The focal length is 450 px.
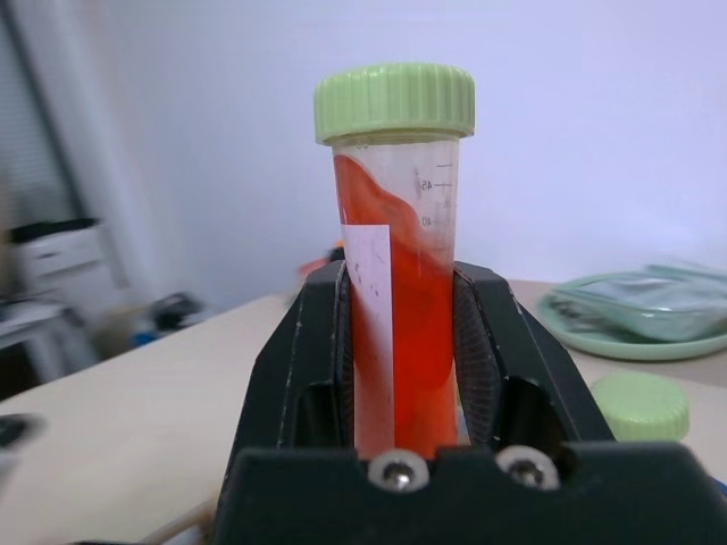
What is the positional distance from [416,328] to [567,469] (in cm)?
3.7

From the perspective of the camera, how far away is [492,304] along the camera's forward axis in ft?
0.254

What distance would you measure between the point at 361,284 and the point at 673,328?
408mm

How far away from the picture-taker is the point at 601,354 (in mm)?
415

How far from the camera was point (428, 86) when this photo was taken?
7.2 cm

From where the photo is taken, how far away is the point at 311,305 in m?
0.078

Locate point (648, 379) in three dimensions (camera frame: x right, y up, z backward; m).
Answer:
(0.113, -0.042, -0.172)

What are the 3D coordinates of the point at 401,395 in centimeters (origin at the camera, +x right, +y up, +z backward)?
(0.9, -2.5, -9.1)

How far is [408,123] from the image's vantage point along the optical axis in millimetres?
73

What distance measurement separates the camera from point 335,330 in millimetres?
71

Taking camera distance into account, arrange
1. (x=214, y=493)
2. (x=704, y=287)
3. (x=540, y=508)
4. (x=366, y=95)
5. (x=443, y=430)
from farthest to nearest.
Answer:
(x=704, y=287), (x=214, y=493), (x=443, y=430), (x=366, y=95), (x=540, y=508)

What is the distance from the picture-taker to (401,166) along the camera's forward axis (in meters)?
0.078

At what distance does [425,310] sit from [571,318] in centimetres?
42.7

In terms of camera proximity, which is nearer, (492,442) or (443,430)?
(492,442)

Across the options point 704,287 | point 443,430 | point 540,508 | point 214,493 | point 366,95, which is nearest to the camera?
point 540,508

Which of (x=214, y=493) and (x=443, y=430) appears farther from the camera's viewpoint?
(x=214, y=493)

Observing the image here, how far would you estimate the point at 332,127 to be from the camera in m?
0.078

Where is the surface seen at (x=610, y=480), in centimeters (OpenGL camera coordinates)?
(3.0, -2.5, -5.3)

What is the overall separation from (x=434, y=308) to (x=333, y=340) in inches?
1.04

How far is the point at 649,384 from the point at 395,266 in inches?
5.65

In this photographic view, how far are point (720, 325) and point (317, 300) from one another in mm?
456

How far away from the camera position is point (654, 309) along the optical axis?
39.8 centimetres
